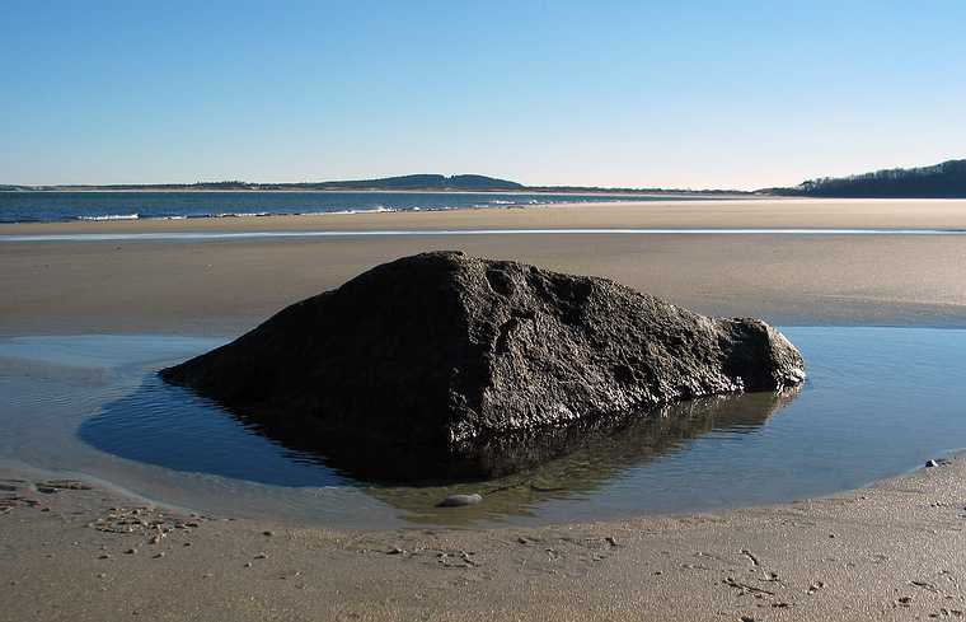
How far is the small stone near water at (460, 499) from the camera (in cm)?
472.7
